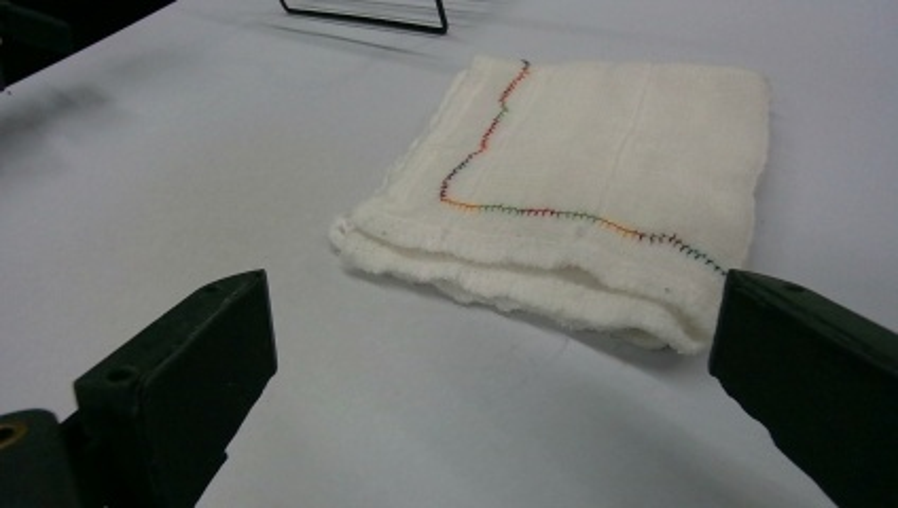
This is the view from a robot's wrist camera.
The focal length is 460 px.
Query: What's the white cloth's width?
Result: approximately 13.9 cm
Query: How far does the camera sit from the white cloth?
Result: approximately 16.8 cm
